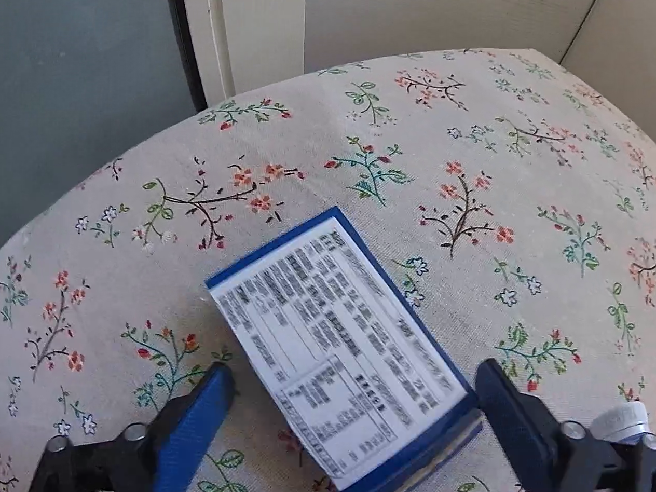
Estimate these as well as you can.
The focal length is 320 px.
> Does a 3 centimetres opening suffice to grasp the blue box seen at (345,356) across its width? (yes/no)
no
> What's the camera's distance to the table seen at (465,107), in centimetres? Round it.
19 centimetres
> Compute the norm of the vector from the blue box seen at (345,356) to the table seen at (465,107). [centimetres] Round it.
18 centimetres
